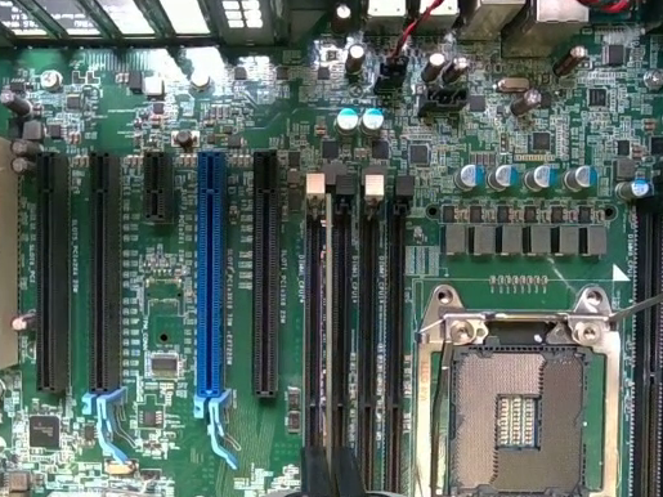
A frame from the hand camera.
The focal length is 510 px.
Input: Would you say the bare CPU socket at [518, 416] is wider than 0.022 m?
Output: yes
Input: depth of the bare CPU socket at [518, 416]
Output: approximately 7.5 in
